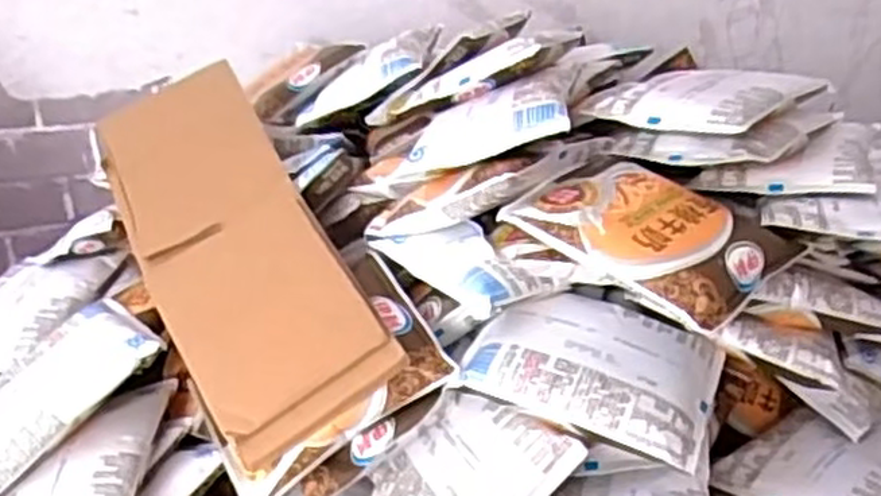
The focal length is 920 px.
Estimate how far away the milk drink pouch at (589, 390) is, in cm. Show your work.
Edge pixels: (479, 331), (709, 421)
Real size ≈ 13.1 cm
Size in pixels = √((709 − 479)² + (421 − 331)²) = 247 px
Distance from the camera = focal length × real size ÷ size in pixels = 920 × 13.1 ÷ 247 = 48.8 cm
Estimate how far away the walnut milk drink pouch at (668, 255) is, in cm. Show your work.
Edge pixels: (497, 216), (803, 252)
Real size ≈ 15.9 cm
Size in pixels = √((803 − 497)² + (252 − 216)²) = 308 px
Distance from the camera = focal length × real size ÷ size in pixels = 920 × 15.9 ÷ 308 = 47.5 cm
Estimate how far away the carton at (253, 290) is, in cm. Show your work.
Edge pixels: (134, 101), (329, 420)
Real size ≈ 22.4 cm
Size in pixels = √((329 − 134)² + (420 − 101)²) = 374 px
Distance from the camera = focal length × real size ÷ size in pixels = 920 × 22.4 ÷ 374 = 55.1 cm
